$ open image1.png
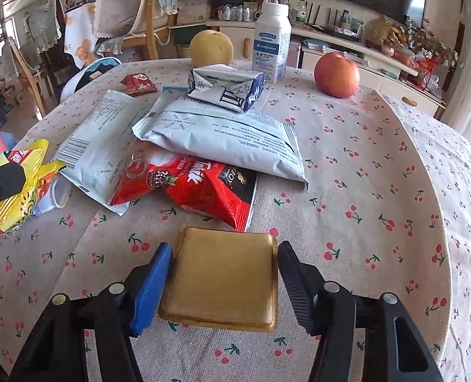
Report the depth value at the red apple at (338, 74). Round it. It's roughly 26 cm from the lens.
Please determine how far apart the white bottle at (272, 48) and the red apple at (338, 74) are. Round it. Somewhere around 11 cm.
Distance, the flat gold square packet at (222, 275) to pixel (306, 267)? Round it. Close to 4 cm.
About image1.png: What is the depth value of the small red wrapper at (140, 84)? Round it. Roughly 27 cm from the viewpoint.
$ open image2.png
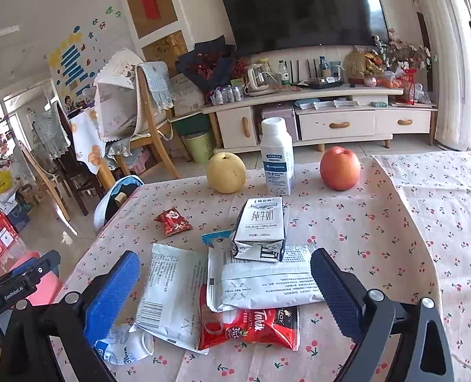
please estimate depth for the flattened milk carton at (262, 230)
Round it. Looks like 23 cm.
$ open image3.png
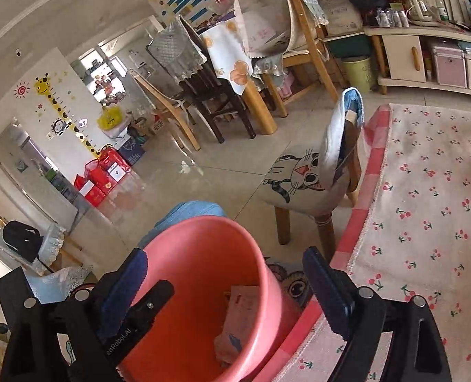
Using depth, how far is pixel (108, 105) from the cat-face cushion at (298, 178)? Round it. Just about 318 cm.
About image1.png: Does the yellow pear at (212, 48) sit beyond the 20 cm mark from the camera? yes
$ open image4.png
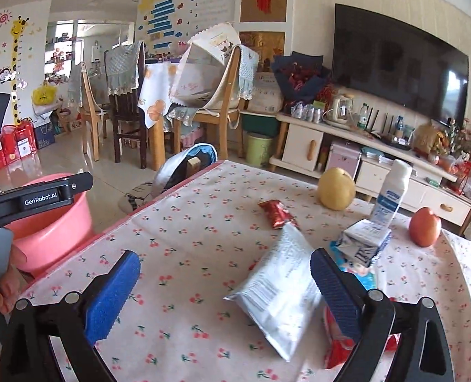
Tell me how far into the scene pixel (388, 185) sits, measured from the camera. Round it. It's 31 cm away.
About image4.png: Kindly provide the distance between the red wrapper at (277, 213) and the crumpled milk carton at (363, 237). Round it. Roughly 14 cm in a straight line.
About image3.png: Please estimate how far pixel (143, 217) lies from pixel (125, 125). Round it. That's roughly 185 cm.
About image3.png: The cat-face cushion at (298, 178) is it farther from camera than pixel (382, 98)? no
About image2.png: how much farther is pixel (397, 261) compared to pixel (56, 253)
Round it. My estimate is 3 cm.
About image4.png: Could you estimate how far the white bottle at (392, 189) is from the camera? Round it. Roughly 30 cm from the viewpoint.
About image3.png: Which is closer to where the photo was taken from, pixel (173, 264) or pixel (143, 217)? The closer one is pixel (173, 264).
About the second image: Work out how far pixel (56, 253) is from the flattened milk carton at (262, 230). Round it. Around 25 cm, point to point.
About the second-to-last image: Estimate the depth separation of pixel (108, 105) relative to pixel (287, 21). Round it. Roughly 174 cm.
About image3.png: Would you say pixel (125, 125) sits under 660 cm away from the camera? yes
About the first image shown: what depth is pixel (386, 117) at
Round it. 25 cm, roughly.
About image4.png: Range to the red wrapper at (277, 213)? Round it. 33 cm.
